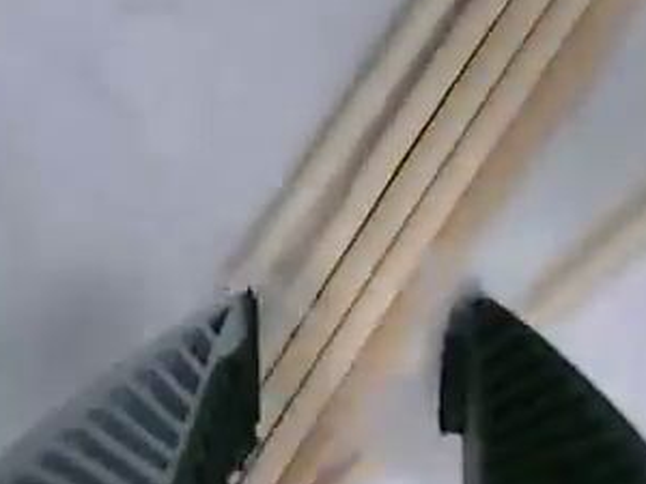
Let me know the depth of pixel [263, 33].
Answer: It's 17.3 centimetres away.
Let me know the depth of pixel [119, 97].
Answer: It's 18.0 centimetres away.
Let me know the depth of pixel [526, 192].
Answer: It's 17.1 centimetres away.
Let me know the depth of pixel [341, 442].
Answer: It's 18.8 centimetres away.
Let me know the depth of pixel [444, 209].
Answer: It's 17.4 centimetres away.
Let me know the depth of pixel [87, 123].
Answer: It's 18.2 centimetres away.
